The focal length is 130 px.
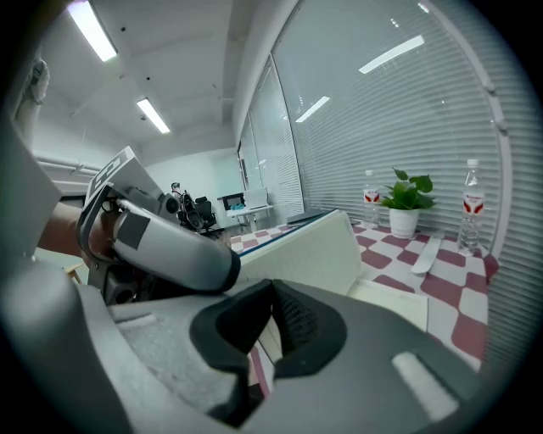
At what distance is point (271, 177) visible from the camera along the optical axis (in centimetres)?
157.9

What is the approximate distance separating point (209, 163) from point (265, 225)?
2.610 meters

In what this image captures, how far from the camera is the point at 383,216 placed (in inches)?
16.48

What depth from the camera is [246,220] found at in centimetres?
263.9

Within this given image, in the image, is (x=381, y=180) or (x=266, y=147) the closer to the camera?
(x=381, y=180)

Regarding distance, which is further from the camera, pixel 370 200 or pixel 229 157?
pixel 229 157

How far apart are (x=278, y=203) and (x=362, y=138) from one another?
1.155 meters

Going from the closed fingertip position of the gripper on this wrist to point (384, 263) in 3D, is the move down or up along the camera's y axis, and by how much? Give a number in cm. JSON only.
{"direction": "down", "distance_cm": 5.5}

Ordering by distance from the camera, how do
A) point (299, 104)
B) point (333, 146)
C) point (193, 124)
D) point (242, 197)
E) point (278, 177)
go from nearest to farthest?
point (333, 146) → point (299, 104) → point (278, 177) → point (242, 197) → point (193, 124)

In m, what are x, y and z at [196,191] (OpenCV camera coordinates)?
(-2.171, -0.772, 3.325)

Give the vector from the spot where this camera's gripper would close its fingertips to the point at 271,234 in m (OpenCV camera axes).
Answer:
(0.001, 0.026, 0.507)

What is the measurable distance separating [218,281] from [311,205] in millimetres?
960

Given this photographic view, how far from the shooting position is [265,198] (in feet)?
5.634

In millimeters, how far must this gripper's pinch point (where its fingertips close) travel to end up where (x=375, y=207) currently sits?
514

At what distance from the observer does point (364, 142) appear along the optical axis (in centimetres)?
45.2

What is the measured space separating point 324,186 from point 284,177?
1.791 ft

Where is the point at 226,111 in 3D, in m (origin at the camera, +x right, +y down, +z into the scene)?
(-1.285, -2.969, 2.851)

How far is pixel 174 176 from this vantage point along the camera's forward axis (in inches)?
121.22

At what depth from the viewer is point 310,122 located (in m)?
0.714

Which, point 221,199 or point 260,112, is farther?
point 221,199

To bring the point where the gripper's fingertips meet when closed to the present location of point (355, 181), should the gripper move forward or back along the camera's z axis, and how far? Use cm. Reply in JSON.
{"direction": "forward", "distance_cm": 45.2}

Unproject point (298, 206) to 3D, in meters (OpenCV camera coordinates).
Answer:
(0.231, -0.105, 1.133)

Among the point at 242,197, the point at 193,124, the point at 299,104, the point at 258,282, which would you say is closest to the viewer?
the point at 258,282

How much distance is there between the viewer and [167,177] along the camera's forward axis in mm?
3016

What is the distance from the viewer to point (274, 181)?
59.73 inches

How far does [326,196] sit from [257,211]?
1044 millimetres

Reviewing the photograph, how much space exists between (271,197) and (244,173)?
2.180 metres
